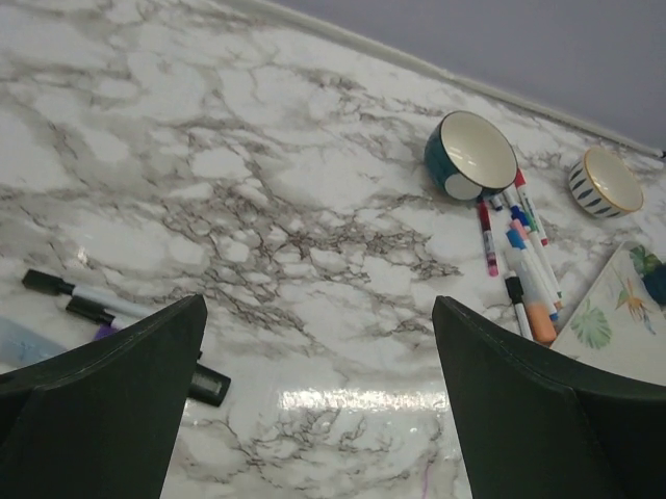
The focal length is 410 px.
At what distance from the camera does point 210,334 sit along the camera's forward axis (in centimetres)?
33.9

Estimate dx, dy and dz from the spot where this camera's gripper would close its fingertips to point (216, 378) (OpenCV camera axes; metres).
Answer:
(-0.086, 0.078, 0.166)

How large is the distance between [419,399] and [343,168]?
0.26 meters

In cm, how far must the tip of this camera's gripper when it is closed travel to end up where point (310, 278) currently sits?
24.8

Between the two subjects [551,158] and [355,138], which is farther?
[551,158]

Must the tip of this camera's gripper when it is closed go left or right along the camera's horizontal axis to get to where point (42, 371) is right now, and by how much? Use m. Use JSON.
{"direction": "left", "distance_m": 0.053}

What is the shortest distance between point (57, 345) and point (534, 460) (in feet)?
1.06

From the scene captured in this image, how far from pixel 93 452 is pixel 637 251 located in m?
0.74

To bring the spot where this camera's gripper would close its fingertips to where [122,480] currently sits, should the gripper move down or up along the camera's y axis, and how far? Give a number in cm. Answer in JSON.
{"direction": "down", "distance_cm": 3.4}

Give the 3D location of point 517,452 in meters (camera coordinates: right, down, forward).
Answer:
(0.037, 0.041, 0.082)

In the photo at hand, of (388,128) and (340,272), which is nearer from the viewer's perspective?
(340,272)

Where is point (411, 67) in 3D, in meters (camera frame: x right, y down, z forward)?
(0.115, -0.284, 0.615)

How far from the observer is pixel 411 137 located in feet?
1.77

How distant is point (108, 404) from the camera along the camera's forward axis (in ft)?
0.29

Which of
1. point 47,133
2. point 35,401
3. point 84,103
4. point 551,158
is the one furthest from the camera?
point 551,158

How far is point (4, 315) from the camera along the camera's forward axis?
0.954 ft

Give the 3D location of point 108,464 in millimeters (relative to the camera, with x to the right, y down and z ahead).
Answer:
(-50, 46, 88)

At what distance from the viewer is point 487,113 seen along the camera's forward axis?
63.4cm

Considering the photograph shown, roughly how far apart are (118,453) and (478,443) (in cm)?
8.8

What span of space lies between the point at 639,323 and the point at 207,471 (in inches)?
22.28

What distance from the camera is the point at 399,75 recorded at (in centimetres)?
59.1

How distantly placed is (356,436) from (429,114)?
43.7 centimetres

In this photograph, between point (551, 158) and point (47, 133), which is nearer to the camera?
point (47, 133)

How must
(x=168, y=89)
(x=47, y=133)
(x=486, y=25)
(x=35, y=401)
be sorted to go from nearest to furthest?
(x=35, y=401)
(x=47, y=133)
(x=168, y=89)
(x=486, y=25)

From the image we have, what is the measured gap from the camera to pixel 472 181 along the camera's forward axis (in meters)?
0.45

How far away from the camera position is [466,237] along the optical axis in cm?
50.0

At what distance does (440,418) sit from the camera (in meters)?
0.39
